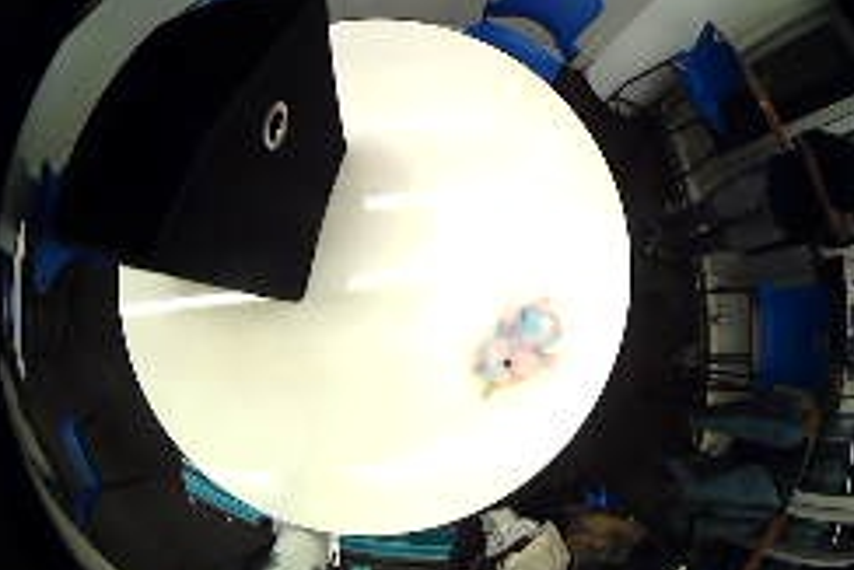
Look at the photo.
The distance from the camera to the pastel plush toy at (519, 344) is 14.9 inches.
The longest side of the pastel plush toy at (519, 344) is approximately 5.5 inches.
